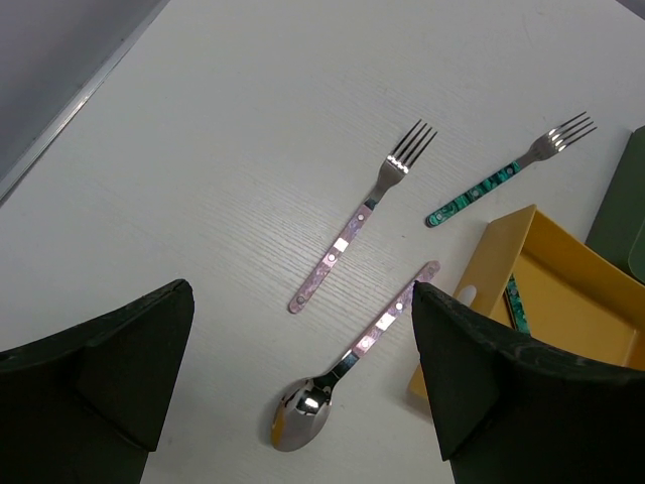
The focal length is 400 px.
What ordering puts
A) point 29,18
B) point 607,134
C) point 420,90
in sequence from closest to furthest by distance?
point 29,18 < point 420,90 < point 607,134

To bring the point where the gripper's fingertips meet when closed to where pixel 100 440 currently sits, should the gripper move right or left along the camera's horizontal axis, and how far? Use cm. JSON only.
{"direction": "left", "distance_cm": 4.3}

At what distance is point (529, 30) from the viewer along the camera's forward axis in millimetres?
441

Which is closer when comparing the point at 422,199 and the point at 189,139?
the point at 189,139

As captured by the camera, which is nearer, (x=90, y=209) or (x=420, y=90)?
(x=90, y=209)

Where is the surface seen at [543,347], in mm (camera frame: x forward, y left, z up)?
(85, -50, -22)

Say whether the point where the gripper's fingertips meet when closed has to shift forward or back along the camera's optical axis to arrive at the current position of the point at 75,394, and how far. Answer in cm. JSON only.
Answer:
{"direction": "back", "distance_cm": 7.1}

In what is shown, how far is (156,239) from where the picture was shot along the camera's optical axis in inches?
13.15

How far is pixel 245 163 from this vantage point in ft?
1.176

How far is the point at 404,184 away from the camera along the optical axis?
0.383m

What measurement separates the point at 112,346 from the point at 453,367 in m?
0.085

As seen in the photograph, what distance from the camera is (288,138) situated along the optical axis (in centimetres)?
37.0

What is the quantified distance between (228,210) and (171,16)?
0.196m

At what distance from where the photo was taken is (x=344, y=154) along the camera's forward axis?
377 millimetres

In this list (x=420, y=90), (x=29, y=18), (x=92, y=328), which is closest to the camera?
(x=92, y=328)

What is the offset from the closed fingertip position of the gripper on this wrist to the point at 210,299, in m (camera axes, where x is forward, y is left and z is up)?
(0.184, 0.083, -0.029)

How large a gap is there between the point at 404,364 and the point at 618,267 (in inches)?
8.56

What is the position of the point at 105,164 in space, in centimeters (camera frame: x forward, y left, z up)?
(33.7, 18.0, 6.9)

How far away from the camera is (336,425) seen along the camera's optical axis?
335 mm

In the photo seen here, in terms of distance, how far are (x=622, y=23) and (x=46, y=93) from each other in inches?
24.70

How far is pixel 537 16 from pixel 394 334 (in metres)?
0.398

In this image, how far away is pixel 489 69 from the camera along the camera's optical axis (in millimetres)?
423

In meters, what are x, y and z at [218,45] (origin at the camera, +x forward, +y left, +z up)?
(0.374, 0.092, 0.190)

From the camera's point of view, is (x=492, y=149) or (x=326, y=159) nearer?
(x=326, y=159)

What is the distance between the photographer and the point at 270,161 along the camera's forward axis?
0.363 metres

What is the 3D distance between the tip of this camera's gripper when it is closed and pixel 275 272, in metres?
0.200

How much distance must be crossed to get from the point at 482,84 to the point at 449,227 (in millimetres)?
165
